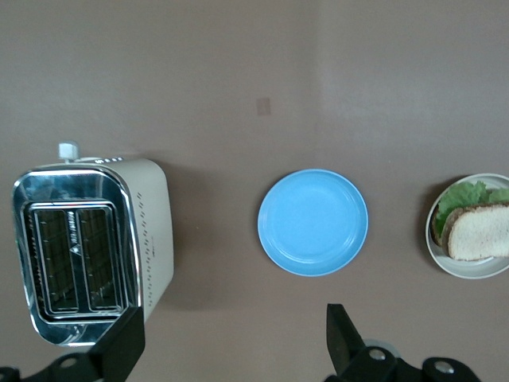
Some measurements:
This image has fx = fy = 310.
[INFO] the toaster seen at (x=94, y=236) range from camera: 41.8 cm
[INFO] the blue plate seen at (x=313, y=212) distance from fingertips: 41.7 cm
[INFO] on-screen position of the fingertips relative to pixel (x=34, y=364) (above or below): above
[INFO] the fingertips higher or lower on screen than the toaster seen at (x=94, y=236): lower
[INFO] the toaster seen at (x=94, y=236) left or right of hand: left
